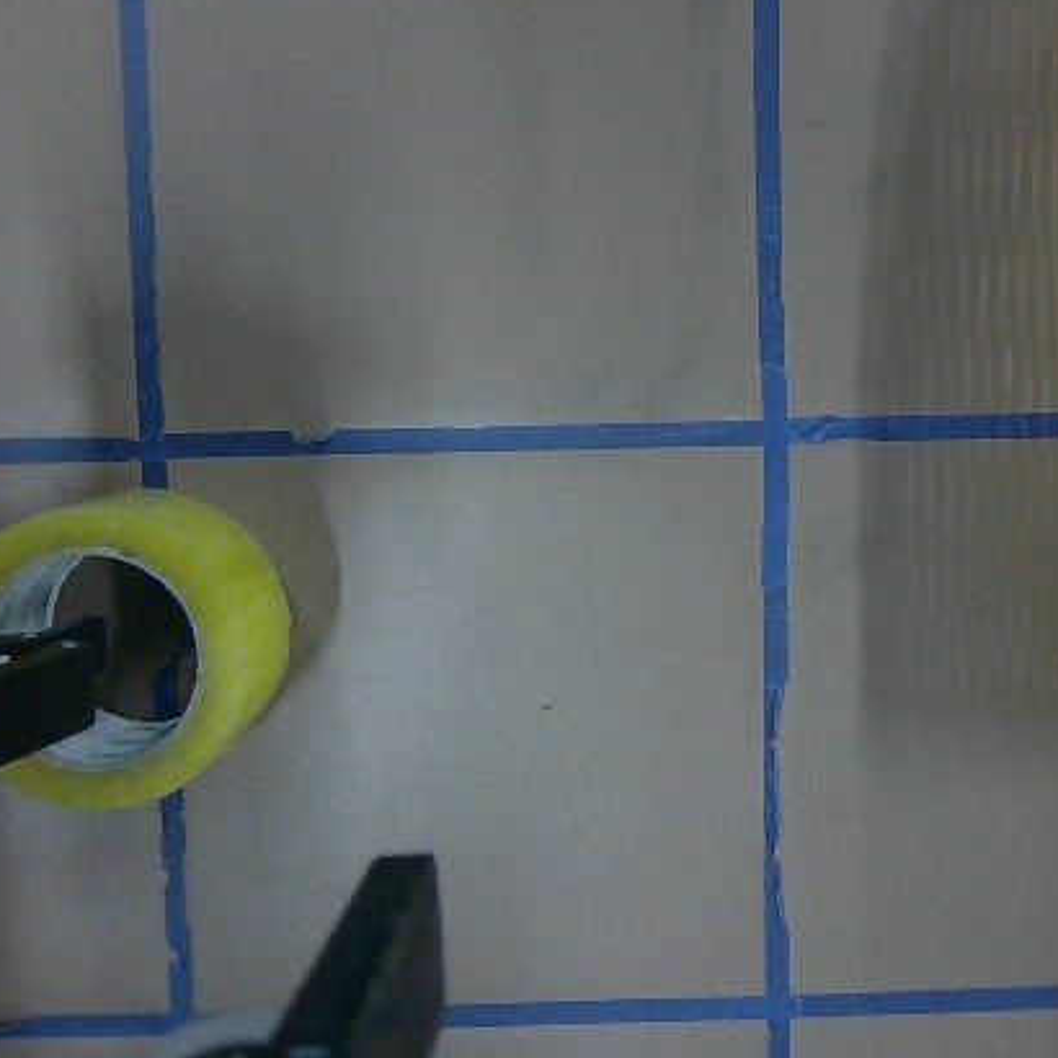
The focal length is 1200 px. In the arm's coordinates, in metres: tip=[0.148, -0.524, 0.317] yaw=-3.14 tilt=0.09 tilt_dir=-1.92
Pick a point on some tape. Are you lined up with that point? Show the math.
Tape: pixel (125, 762)
Spot straight below the gripper: (720, 576)
Offset right in the image: about -0.221 m
Offset up in the image: about -0.060 m
Image right, in the arm's axes = (cos(yaw), sin(yaw)) = (cos(-3.14), sin(-3.14)) = (-1.000, -0.002)
Image up, in the arm's axes = (-sin(yaw), cos(yaw)) = (0.002, -1.000)
Move = offset right * image right + offset up * image up = -0.221 * (-1.000, -0.002) + (-0.060) * (0.002, -1.000) = (0.221, 0.060) m
New position = tip + move = (0.148, -0.524) + (0.221, 0.060) = (0.369, -0.464) m
Distance to move = sqrt(0.221^2 + 0.060^2) = 0.229 m
Lined up (within 0.02 m)? 0.229 >= 0.02, so no
